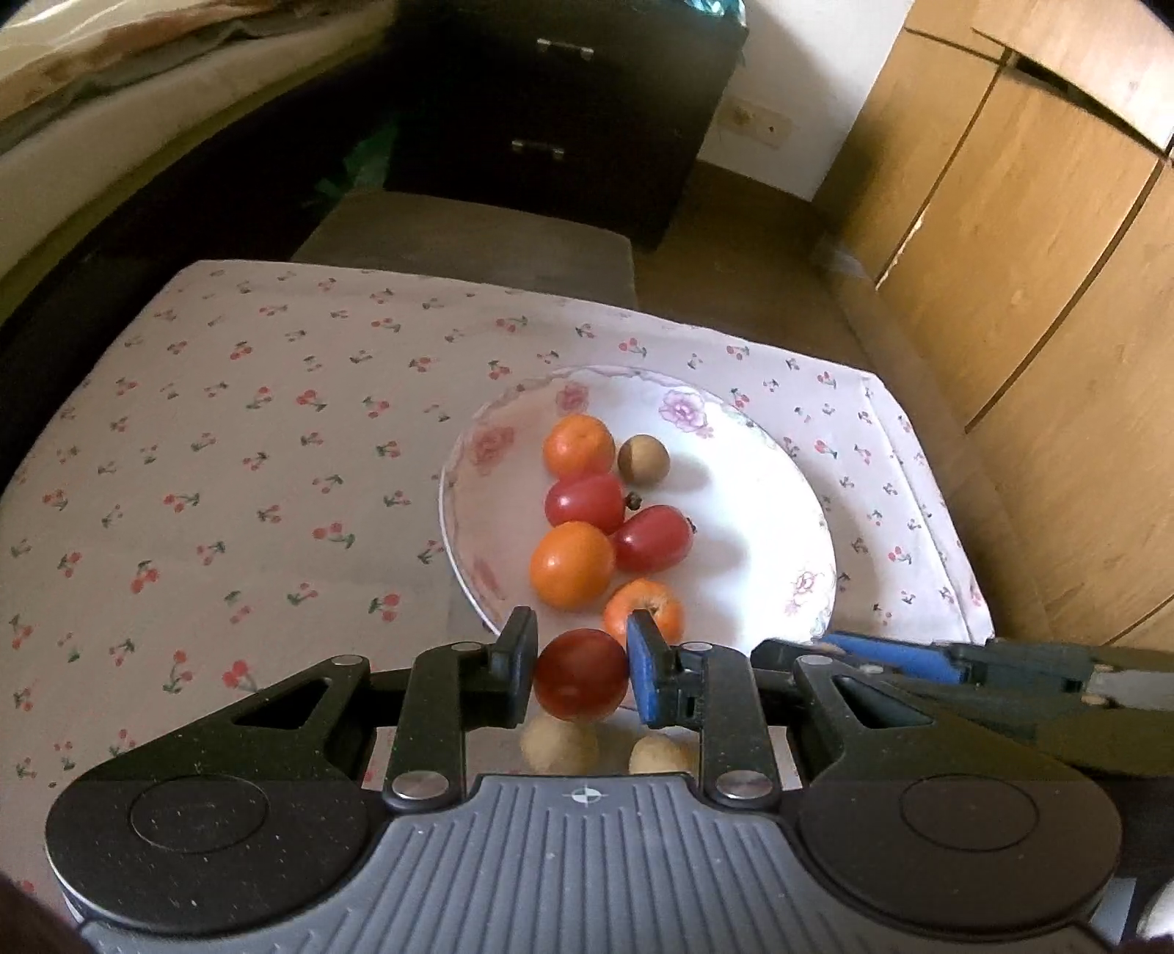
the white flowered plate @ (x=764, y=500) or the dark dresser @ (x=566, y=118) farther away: dark dresser
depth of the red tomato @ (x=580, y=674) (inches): 5
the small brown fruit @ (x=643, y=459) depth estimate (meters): 0.27
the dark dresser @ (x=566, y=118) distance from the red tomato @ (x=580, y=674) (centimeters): 94
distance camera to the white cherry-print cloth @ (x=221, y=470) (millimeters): 226
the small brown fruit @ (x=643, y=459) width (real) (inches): 1
